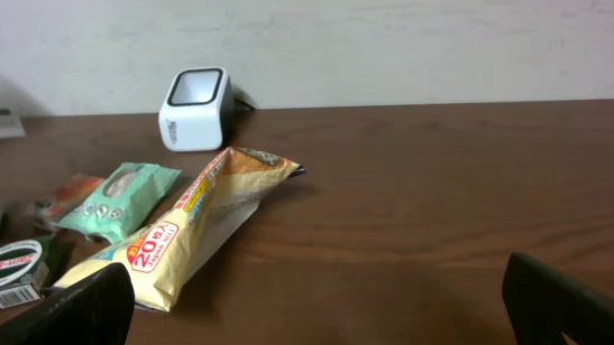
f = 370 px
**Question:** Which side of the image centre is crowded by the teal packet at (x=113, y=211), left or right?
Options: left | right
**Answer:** left

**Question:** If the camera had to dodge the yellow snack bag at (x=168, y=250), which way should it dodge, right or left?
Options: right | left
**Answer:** right

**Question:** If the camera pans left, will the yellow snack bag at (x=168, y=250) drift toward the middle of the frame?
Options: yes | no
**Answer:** yes

